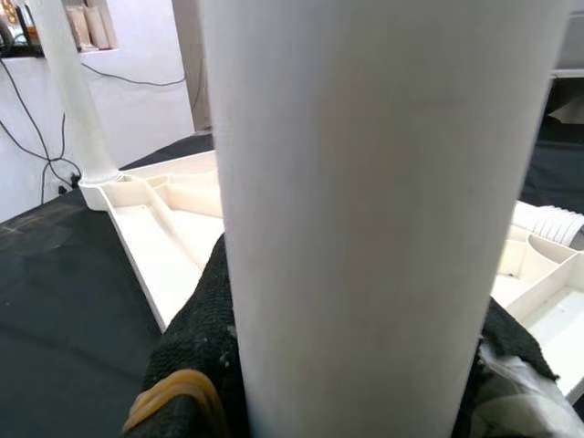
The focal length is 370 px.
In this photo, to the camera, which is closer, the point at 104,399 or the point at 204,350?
the point at 204,350

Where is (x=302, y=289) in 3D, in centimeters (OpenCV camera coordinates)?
(0.2, 1.2, 5.9)

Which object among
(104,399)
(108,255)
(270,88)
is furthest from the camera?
(108,255)

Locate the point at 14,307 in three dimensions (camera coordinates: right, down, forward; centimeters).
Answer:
(-18.5, 6.2, 24.4)

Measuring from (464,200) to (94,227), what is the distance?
35.0 cm

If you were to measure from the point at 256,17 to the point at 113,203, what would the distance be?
0.37 metres

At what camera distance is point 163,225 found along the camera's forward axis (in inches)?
13.32

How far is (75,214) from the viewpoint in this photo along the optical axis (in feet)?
1.16

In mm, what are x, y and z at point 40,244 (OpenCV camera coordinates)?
(-214, 24, 313)

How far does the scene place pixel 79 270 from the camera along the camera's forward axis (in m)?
0.28

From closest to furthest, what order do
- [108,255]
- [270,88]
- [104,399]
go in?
[270,88] → [104,399] → [108,255]

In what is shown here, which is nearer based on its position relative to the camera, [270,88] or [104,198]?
[270,88]

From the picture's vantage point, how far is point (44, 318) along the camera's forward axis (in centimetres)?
23.7

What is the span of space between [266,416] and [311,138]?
4.7 centimetres

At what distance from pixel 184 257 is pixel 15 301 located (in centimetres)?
11.5

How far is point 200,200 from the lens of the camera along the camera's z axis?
1.187 ft

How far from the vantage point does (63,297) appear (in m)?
0.25

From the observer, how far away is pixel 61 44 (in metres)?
0.37

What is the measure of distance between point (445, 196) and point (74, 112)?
1.451ft

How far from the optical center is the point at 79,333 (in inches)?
8.89

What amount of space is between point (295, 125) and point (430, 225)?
0.93 inches

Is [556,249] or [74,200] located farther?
[74,200]

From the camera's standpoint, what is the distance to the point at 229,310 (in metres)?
0.06
